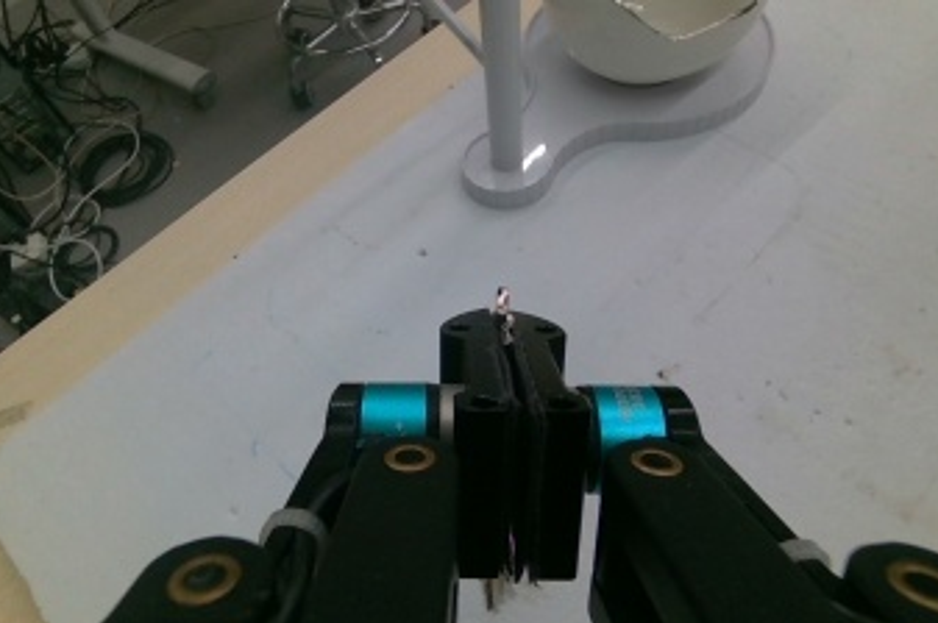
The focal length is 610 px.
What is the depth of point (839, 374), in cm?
30.2
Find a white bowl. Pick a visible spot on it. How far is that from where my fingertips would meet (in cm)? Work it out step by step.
Where the fingertips would meet: pixel (491, 373), depth ≈ 11.4 cm
White bowl: pixel (638, 40), depth ≈ 34.1 cm
Ahead = object depth - fingertip depth = 34.1 - 11.4 = 22.7 cm
Right of the fingertips ≈ 10.3 cm
Down from the fingertips ≈ -17.4 cm
Distance = √(ahead² + right² + down²) = √(22.7² + 10.3² + (-17.4)²) = 30.4 cm
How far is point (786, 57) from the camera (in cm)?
41.3
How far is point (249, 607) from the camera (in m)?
0.053
